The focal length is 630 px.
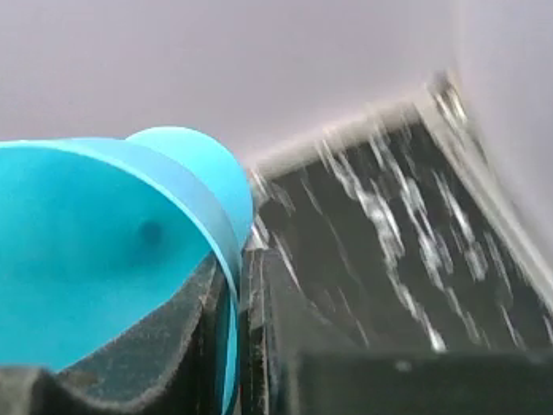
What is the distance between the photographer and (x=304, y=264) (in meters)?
0.665

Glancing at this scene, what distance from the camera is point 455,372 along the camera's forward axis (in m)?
0.034

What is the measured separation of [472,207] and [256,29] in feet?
0.977

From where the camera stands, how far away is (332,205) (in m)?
0.702

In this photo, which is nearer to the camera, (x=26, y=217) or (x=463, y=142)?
(x=26, y=217)

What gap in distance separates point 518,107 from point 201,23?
12.97 inches

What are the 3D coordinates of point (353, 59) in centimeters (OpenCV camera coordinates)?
(9.1, -17.5, 73.5)

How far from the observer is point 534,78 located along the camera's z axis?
54.0 centimetres

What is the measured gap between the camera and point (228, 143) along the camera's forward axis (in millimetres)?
769

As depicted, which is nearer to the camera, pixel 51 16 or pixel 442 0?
pixel 51 16

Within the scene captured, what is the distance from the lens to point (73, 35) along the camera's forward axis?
61.9 centimetres

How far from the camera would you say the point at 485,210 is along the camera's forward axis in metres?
0.650

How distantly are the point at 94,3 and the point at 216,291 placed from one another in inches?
21.93

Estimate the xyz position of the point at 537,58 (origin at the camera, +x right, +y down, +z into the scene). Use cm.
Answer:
(21.8, -12.5, 51.7)

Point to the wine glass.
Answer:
[34,264]

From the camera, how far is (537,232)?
623 millimetres

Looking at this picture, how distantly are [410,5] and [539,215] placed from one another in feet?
0.893

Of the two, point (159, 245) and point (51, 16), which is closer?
point (159, 245)
